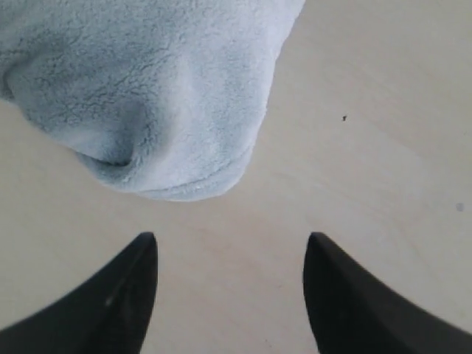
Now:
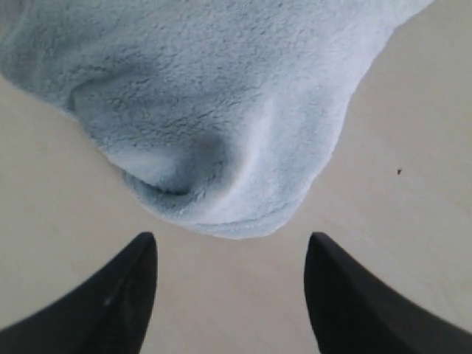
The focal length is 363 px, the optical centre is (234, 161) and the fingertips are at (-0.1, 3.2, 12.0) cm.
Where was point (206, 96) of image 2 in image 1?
[120, 63]
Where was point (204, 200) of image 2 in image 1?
[143, 165]
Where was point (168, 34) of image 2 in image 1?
[72, 8]
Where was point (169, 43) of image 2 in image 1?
[75, 17]
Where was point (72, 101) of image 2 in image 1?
[8, 89]
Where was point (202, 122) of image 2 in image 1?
[120, 89]
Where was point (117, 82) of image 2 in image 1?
[36, 62]
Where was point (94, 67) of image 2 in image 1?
[12, 51]
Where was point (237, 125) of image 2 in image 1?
[153, 87]
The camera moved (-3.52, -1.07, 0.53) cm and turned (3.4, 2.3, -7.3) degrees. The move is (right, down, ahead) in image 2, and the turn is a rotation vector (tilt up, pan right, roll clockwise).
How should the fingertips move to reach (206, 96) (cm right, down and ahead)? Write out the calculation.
In image 1: (120, 63)
Lens distortion: small
Without the rotation = (120, 63) rotated by (-3.4, -2.3, 7.3) degrees = (118, 70)
Parallax in x = 118 - 206 = -88 px
Pixels from centre = 118 - 234 = -116 px
Depth = (focal length * move right - pixels from centre * move ahead) / parallax = (363 * (-3.52) - (-116) * 0.53) / (-88) = (-1277.76 - (-61.48)) / (-88) = -1216.28 / (-88) = 13.8 cm
Right of the camera = (x - centre x) * depth / focal length = (206 - 234) * 13.8 / 363 = -1.1 cm
Down from the camera = (y - centre y) * depth / focal length = (96 - 161) * 13.8 / 363 = -2.5 cm
Offset = (right, down, depth) - fingertips = (-1.1, -2.5, 13.8) - (-0.1, 3.2, 12.0) = (-1.0, -5.7, 1.8) cm
If I closed now, would that point be between the fingertips? no
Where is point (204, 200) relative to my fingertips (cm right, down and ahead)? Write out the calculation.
In image 1: (143, 165)
Lens distortion: small
Without the rotation = (143, 165) rotated by (-3.4, -2.3, 7.3) degrees = (126, 174)
Parallax in x = 126 - 204 = -78 px
Pixels from centre = 126 - 234 = -108 px
Depth = (focal length * move right - pixels from centre * move ahead) / parallax = (363 * (-3.52) - (-108) * 0.53) / (-78) = (-1277.76 - (-57.24)) / (-78) = -1220.52 / (-78) = 15.6 cm
Right of the camera = (x - centre x) * depth / focal length = (204 - 234) * 15.6 / 363 = -1.3 cm
Down from the camera = (y - centre y) * depth / focal length = (200 - 161) * 15.6 / 363 = 1.7 cm
Offset = (right, down, depth) - fingertips = (-1.3, 1.7, 15.6) - (-0.1, 3.2, 12.0) = (-1.2, -1.5, 3.6) cm
If I closed now, would that point be between the fingertips? no
